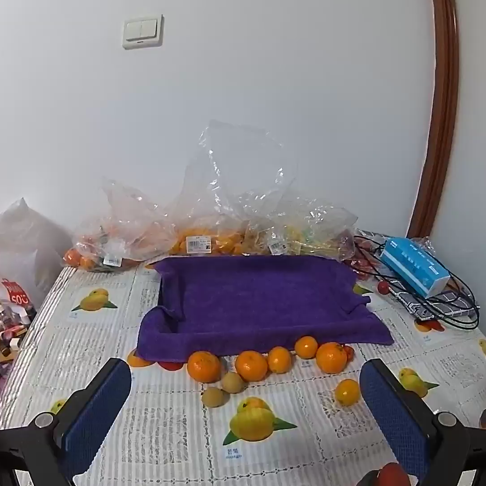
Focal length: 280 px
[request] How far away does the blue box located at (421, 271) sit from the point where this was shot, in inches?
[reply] 19.5 inches
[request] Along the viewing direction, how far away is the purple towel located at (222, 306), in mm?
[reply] 458 millimeters
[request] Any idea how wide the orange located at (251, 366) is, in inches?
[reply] 1.6 inches
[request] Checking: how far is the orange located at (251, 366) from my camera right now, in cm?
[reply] 33.4 centimeters
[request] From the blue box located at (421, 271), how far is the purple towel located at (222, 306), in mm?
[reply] 415 millimeters
